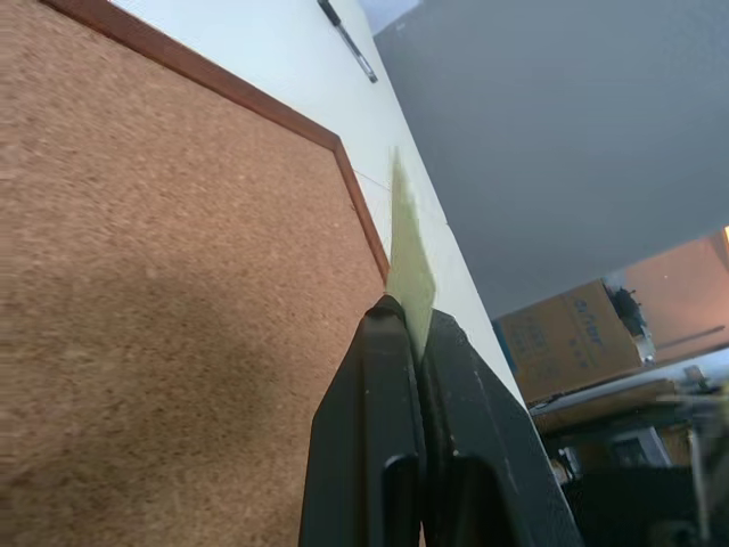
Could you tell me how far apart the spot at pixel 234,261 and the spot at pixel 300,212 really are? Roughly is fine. 7 cm
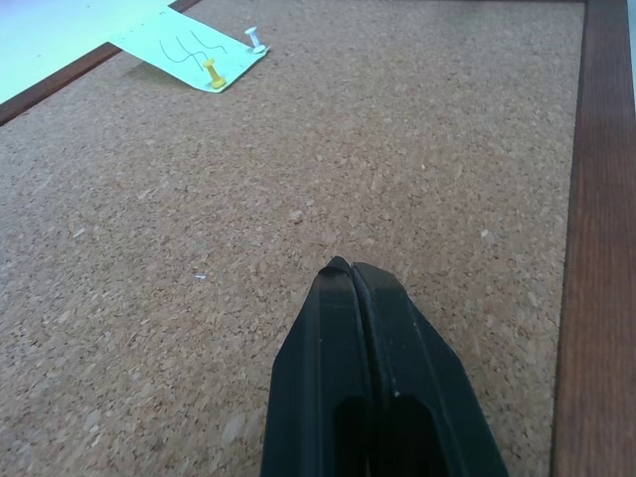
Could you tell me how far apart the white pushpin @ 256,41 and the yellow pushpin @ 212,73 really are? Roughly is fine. 4 cm
